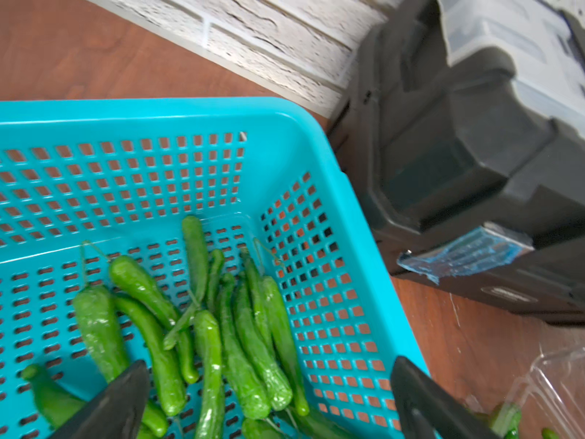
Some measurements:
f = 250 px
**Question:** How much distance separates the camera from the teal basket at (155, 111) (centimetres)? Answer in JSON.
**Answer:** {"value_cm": 13.7}

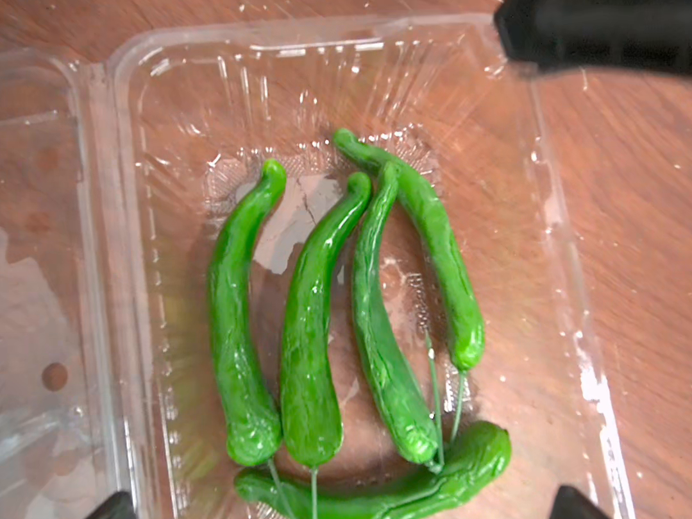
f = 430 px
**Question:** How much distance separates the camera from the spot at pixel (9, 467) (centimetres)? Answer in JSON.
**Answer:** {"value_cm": 15.3}

